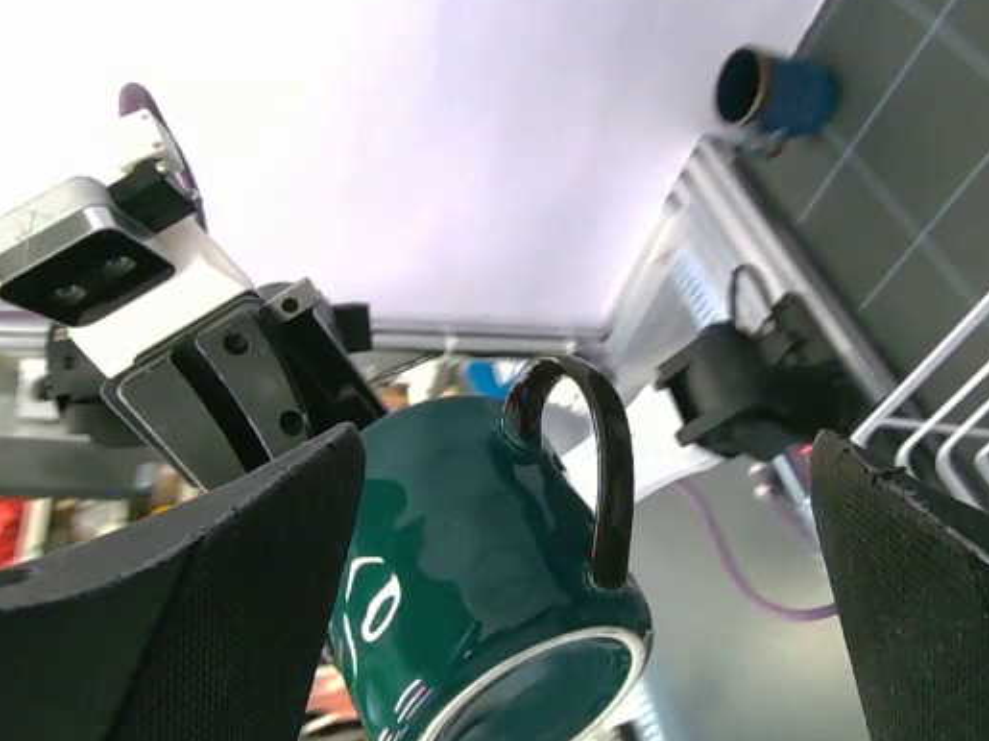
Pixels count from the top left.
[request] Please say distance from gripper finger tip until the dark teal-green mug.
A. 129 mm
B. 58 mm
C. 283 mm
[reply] B. 58 mm
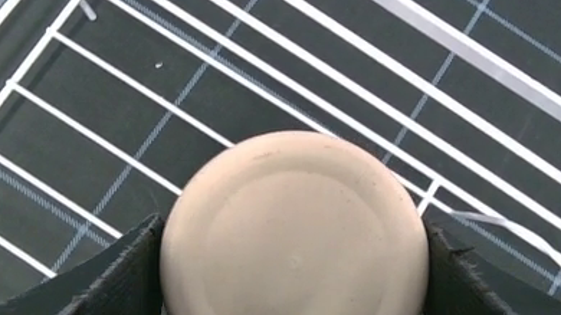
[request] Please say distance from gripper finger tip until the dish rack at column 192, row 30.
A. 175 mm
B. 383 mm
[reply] A. 175 mm
